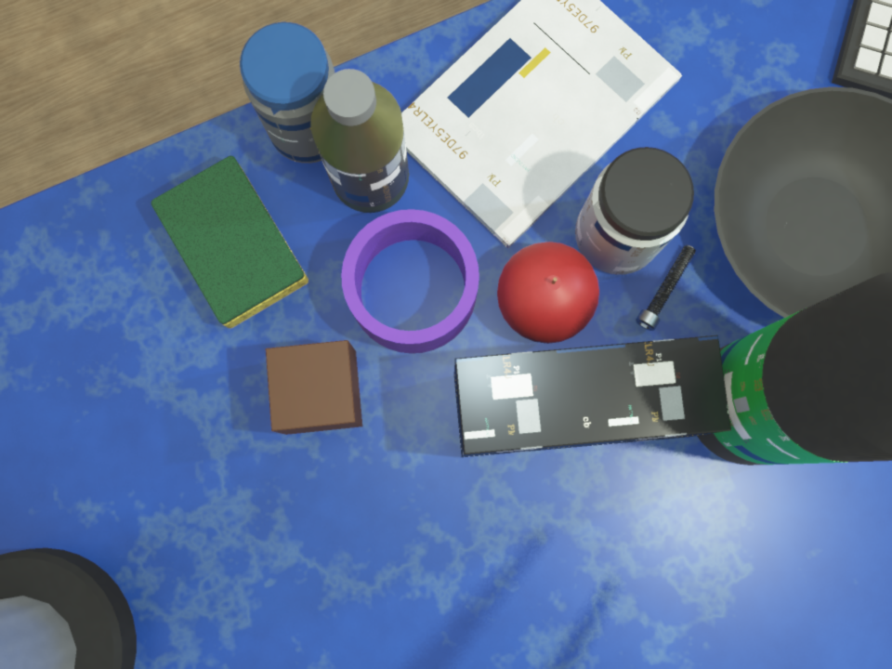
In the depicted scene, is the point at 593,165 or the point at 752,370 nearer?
the point at 752,370

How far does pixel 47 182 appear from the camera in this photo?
61.89 inches

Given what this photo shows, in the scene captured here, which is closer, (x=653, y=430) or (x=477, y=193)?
(x=653, y=430)

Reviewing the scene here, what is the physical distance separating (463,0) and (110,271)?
3.819 ft

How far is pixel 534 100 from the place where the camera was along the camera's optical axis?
2.164 ft

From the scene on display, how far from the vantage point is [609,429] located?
21.13 inches

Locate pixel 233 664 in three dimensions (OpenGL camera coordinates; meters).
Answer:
(-0.146, -0.227, -0.606)

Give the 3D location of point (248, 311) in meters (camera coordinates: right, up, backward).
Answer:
(-0.140, 0.016, -0.627)

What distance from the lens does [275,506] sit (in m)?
0.623

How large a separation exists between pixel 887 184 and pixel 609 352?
274 mm

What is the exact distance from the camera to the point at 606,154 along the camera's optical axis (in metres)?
0.663

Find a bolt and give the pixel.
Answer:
[665,290]

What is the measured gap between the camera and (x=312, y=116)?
1.838 ft

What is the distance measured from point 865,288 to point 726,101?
308 millimetres

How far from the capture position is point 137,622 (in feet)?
2.003

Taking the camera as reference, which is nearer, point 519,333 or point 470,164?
point 519,333

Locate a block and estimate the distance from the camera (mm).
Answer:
(313,387), 581 mm

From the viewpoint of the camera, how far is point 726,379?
0.545 m

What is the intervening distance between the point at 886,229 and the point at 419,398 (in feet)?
1.194
